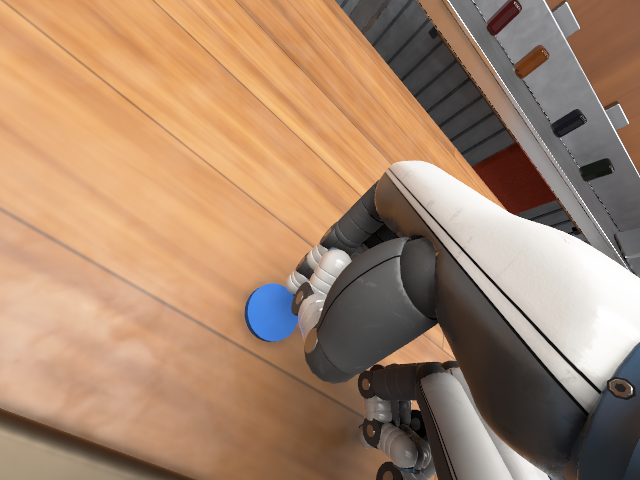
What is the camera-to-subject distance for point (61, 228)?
0.20 m

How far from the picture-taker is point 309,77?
46.0 cm

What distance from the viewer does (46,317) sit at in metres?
0.18

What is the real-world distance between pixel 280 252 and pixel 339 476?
225mm

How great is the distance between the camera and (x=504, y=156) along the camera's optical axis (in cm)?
140.1

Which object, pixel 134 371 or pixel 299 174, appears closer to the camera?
pixel 134 371

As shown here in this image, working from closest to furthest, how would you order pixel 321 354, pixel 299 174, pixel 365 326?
pixel 365 326
pixel 321 354
pixel 299 174

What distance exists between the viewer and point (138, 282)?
0.21 metres

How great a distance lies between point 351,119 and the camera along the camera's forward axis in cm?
49.4

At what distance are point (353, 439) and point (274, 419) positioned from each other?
3.79 inches

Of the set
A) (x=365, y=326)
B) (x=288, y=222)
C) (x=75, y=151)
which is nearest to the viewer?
(x=365, y=326)

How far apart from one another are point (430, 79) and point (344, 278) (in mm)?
2681

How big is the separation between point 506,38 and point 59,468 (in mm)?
2093

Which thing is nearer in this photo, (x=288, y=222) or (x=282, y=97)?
(x=288, y=222)

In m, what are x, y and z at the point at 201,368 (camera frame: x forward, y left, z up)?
(0.218, 0.097, -0.105)

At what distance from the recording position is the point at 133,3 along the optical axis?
30.0cm

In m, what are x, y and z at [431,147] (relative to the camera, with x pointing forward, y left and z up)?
(0.681, -0.284, 0.235)

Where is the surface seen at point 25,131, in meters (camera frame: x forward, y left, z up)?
(0.203, 0.224, 0.083)

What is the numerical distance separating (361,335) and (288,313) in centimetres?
17.4

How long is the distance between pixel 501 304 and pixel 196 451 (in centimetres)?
23.5

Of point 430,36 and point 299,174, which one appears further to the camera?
point 430,36

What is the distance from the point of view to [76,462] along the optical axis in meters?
0.15

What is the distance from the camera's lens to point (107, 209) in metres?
0.22
